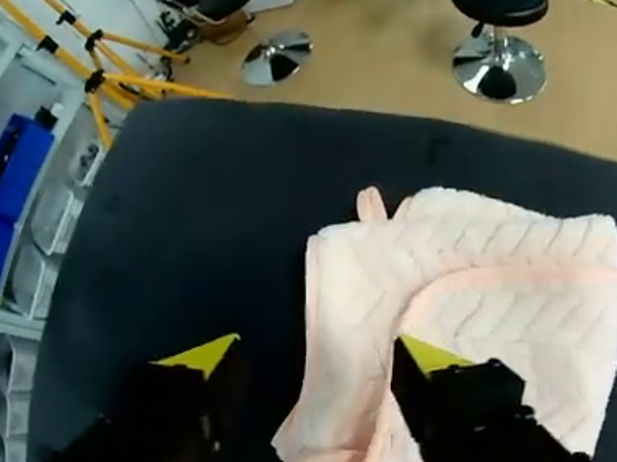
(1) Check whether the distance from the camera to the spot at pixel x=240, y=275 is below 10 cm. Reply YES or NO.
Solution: NO
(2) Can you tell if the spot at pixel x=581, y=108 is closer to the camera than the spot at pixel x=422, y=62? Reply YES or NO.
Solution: YES
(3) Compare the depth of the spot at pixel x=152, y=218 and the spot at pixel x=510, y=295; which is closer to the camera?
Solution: spot at pixel x=510, y=295
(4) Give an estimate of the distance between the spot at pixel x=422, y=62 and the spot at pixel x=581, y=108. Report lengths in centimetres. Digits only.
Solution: 62.3
